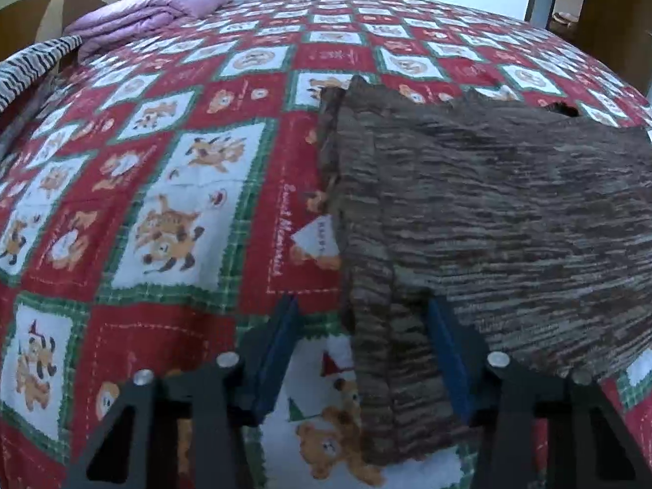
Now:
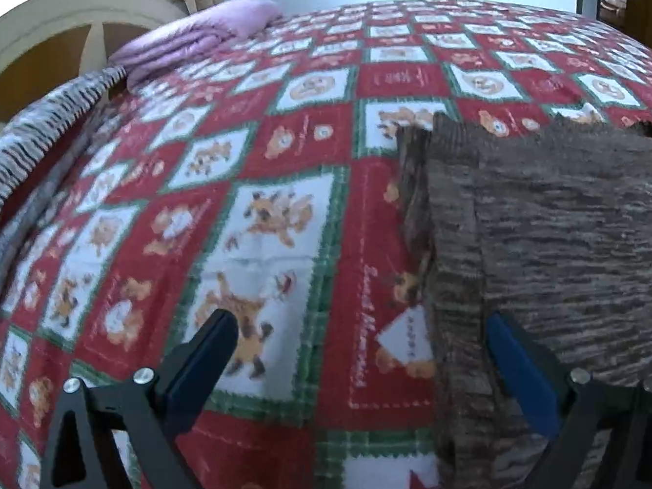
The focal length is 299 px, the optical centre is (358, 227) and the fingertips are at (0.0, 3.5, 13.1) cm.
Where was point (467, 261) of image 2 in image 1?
[365, 172]
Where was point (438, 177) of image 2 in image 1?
[345, 118]
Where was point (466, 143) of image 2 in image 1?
[374, 98]
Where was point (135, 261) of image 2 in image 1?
[84, 197]
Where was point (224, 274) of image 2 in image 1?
[165, 195]
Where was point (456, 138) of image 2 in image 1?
[366, 94]
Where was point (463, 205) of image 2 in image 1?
[364, 138]
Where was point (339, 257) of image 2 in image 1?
[264, 181]
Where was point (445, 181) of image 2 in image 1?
[351, 122]
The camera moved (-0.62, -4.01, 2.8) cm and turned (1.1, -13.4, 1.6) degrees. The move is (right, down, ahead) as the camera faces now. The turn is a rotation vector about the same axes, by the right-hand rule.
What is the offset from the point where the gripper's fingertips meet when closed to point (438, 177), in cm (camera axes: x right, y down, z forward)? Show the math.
Match in image 1: (345, 118)
Lens distortion: small
Without the rotation = (345, 118) rotated by (-1.1, 13.4, -1.6) degrees = (412, 122)
Disparity in y = 122 - 177 = -55 px
Pixels from centre = 122 - 227 = -105 px
Depth = (focal length * move down - pixels from centre * move ahead) / disparity = (299 * (-4.01) - (-105) * 2.8) / (-55) = (-1198.99 - (-294)) / (-55) = -904.99 / (-55) = 16.5 cm
Right of the camera: about 4.6 cm
Down from the camera: about -2.8 cm
From the fingertips = (right, down, depth) - fingertips = (4.6, -2.8, 16.5) - (0.0, 3.5, 13.1) = (4.6, -6.3, 3.4) cm
Would the fingertips close on that exact spot? no
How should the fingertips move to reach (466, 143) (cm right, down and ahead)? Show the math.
Match in image 1: (374, 98)
Lens distortion: too large to triangulate
Estimated depth: about 18.6 cm
Right of the camera: about 7.3 cm
Down from the camera: about -5.6 cm
From the fingertips = (right, down, depth) - fingertips = (7.3, -5.6, 18.6) - (0.0, 3.5, 13.1) = (7.3, -9.1, 5.5) cm
Would the fingertips close on that exact spot? no
